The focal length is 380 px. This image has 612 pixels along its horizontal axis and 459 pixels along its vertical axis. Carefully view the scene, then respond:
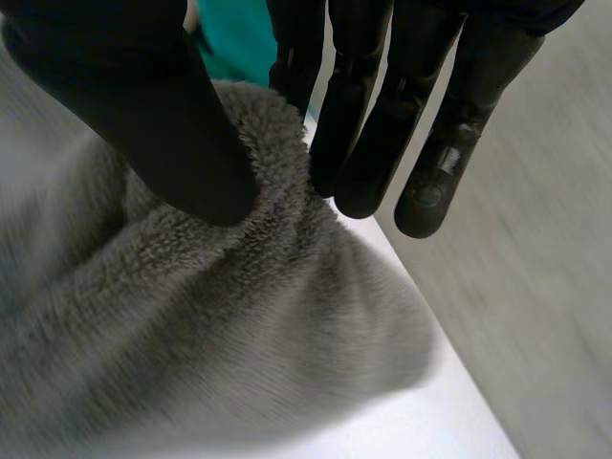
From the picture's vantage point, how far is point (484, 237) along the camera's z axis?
57.9 cm

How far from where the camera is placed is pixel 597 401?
19.28 inches

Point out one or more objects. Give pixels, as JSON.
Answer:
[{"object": "grey towel", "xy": [192, 335]}]

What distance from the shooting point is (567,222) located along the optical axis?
52.0 cm

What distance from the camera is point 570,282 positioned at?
514 mm

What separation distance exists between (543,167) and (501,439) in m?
0.39

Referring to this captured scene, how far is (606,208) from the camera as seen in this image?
1.629ft

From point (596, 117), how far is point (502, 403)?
425 mm

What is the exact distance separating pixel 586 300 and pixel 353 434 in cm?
41.1

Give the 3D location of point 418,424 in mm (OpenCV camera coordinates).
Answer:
(113, 193, 365)

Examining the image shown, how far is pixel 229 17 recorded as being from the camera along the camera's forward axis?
0.48 m

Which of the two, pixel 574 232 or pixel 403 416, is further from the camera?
pixel 574 232

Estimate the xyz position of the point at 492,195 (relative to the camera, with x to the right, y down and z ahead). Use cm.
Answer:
(29.2, -4.7, 57.5)

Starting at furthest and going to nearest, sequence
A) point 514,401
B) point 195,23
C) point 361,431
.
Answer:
point 514,401
point 195,23
point 361,431

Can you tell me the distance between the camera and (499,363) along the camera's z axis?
555 mm

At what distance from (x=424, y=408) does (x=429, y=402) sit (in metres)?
0.02

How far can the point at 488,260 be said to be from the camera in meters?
0.57

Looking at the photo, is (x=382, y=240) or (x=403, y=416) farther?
(x=382, y=240)
